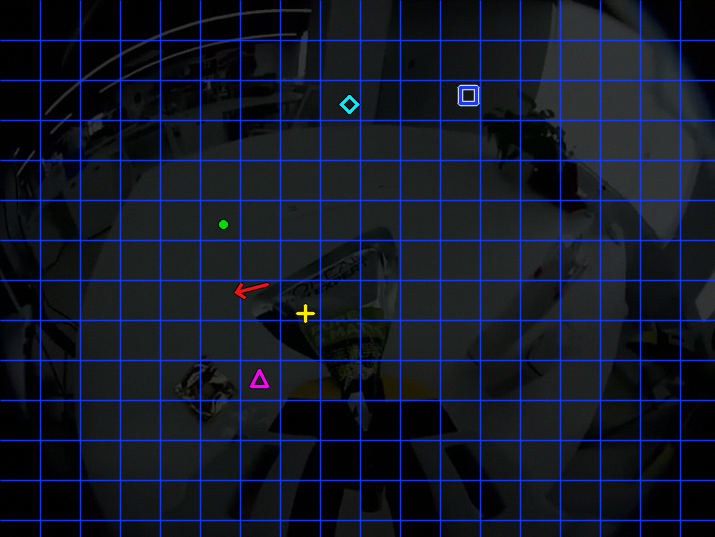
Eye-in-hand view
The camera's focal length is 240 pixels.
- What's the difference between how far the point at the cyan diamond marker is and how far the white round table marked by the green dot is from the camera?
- 192.4 cm.
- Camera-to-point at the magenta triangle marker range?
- 21.3 cm.
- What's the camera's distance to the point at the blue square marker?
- 195.0 cm.
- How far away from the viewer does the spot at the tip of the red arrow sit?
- 28.1 cm.
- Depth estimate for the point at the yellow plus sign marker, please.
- 12.0 cm.
